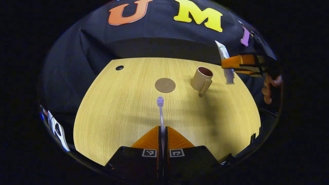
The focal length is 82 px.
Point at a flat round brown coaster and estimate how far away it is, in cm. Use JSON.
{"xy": [165, 85], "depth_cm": 35.4}
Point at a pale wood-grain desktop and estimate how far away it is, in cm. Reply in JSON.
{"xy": [123, 115], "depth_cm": 25.5}
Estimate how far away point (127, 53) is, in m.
0.457
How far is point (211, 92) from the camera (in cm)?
35.3
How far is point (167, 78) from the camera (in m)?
0.390
